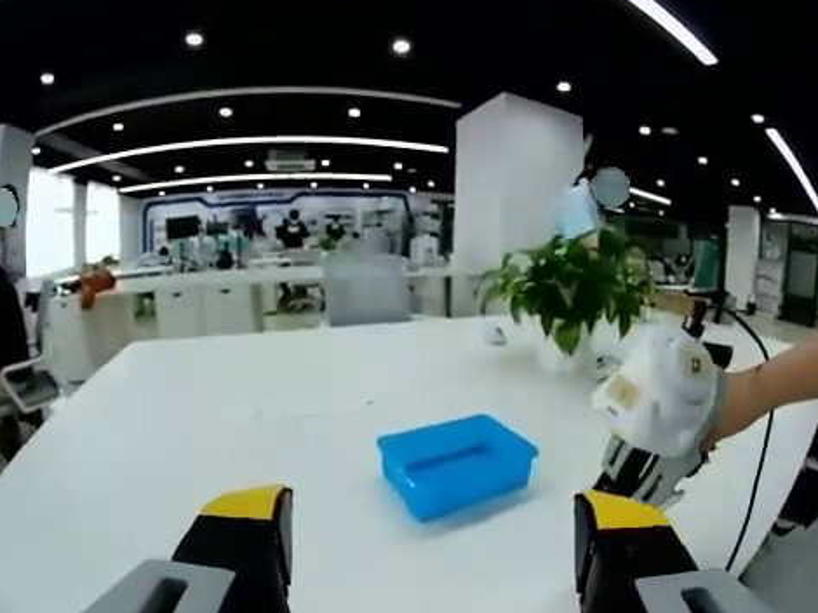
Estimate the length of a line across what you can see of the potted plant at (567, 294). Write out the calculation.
Physical span ~ 25.5 cm
Opposite edges: (548, 240), (587, 349)
Span in the image = sqrt((587 - 548)**2 + (349 - 240)**2) = 116 px
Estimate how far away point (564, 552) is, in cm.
29.7
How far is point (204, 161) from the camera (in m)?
4.566
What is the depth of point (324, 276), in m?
1.721
